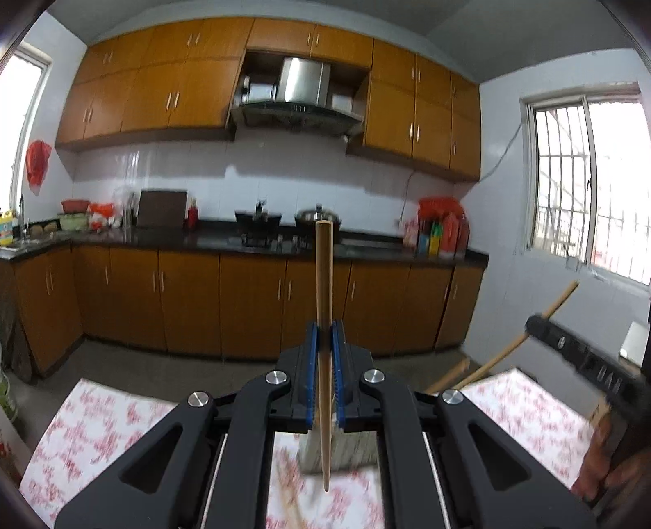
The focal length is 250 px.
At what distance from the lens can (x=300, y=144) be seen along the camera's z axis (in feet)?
5.892

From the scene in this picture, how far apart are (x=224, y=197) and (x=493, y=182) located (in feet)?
7.048

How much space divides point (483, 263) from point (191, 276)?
2.094 metres

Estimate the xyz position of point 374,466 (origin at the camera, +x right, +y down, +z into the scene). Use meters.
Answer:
(0.084, 0.343, 0.322)

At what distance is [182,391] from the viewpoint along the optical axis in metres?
1.117

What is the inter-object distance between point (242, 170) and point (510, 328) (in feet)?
7.659

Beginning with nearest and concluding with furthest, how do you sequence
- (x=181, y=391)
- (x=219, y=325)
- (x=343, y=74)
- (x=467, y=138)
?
1. (x=181, y=391)
2. (x=219, y=325)
3. (x=343, y=74)
4. (x=467, y=138)

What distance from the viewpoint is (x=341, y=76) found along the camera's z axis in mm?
1571

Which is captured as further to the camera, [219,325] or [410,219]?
[410,219]

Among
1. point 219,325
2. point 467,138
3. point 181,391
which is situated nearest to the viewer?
point 181,391

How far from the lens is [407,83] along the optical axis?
148.5 cm

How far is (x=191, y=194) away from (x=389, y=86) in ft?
5.524

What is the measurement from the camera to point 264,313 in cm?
144.1

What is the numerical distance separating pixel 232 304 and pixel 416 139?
1.676m

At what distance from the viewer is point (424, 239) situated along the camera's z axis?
79.37 inches

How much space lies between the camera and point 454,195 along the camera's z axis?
7.089 ft

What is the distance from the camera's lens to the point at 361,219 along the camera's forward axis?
2037 millimetres

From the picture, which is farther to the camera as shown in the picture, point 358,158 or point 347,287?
point 358,158

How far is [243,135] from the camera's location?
1680 millimetres

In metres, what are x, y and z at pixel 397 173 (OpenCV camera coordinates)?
(0.619, -0.781, 2.021)

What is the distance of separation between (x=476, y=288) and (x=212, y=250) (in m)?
1.930

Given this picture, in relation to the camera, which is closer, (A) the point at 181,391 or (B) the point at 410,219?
(A) the point at 181,391

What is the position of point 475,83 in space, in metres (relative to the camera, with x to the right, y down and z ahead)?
(1.407, -1.692, 1.600)
